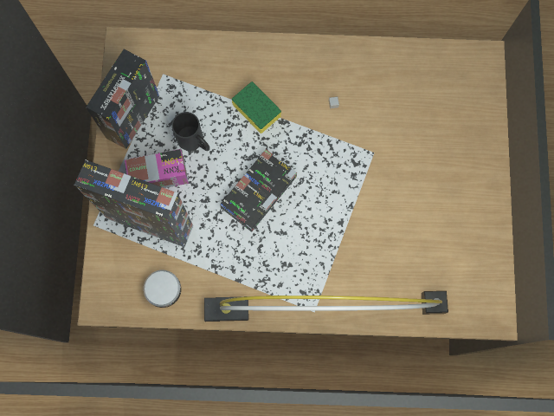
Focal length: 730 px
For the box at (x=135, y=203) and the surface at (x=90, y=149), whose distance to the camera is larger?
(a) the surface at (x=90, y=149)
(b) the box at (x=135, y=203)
(a)
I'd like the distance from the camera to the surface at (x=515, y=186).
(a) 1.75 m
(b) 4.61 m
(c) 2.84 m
(a)
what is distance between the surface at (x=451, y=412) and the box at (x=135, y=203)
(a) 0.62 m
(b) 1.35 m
(b)
